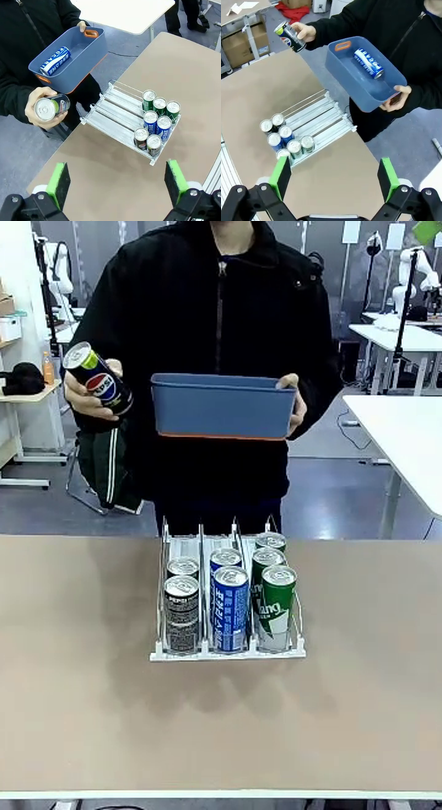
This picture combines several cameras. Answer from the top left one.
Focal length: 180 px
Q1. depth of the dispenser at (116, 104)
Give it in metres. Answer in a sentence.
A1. Seen from the camera, the dispenser at (116, 104) lies at a depth of 0.851 m.

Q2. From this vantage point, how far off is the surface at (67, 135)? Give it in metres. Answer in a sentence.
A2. In this image, the depth of the surface at (67, 135) is roughly 1.705 m.

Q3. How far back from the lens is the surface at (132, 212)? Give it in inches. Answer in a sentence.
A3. From the viewpoint of this photo, the surface at (132, 212) is 23.9 in away.

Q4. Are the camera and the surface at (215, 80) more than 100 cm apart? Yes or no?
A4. no

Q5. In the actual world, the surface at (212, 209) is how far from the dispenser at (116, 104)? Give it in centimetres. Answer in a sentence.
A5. The actual distance between the surface at (212, 209) and the dispenser at (116, 104) is close to 77.3 cm.

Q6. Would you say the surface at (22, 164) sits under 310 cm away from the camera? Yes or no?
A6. yes

